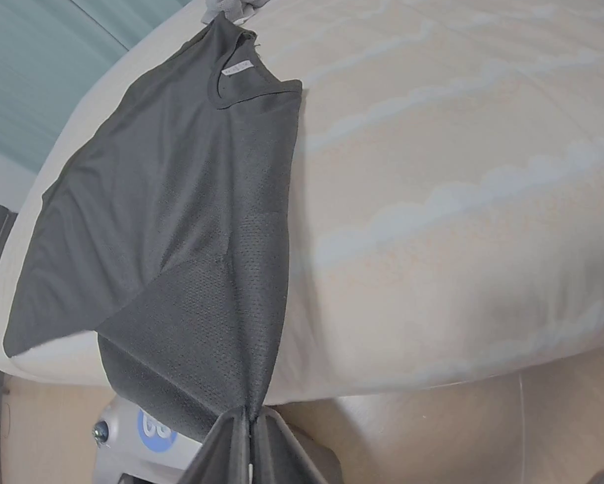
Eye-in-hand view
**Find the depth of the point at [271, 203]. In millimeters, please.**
135 mm or so.

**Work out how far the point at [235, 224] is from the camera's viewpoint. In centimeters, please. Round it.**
Close to 14 cm.

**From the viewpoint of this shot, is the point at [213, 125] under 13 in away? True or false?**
true

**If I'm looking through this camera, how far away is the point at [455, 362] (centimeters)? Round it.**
Close to 10 cm.

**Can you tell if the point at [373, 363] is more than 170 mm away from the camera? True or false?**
false

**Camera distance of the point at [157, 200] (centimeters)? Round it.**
Around 20 cm.

